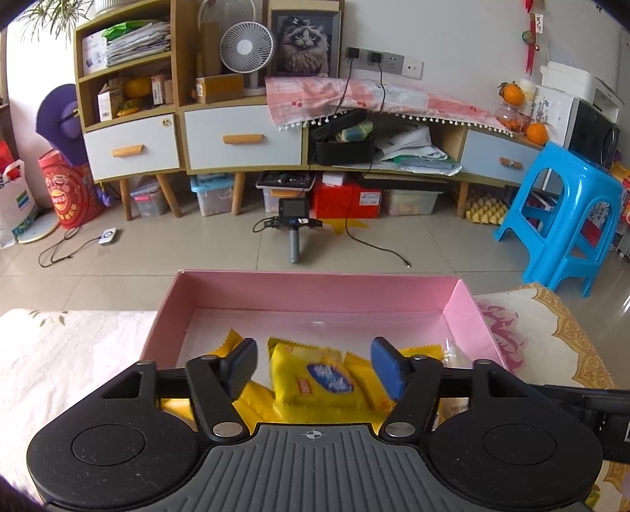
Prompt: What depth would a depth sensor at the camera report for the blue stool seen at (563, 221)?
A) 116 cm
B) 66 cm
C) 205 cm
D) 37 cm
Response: B

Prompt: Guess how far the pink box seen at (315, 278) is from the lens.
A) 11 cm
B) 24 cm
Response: B

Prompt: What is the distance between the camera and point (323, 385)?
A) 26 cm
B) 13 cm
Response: B

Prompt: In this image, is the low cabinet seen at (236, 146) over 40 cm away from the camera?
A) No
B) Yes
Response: B

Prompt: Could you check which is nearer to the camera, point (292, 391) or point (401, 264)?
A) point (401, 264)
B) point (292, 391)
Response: B

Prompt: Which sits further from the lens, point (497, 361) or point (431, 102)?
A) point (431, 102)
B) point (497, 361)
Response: A

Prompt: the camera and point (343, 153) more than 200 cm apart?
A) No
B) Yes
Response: A

